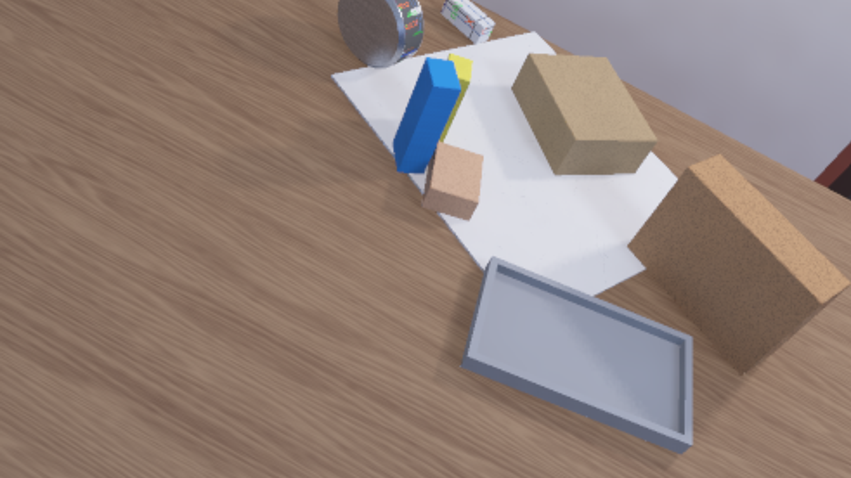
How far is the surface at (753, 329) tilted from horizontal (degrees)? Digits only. 90
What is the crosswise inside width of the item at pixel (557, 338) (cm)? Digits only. 8.8
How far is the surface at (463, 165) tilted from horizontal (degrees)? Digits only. 0
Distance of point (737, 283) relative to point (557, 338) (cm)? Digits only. 15.4
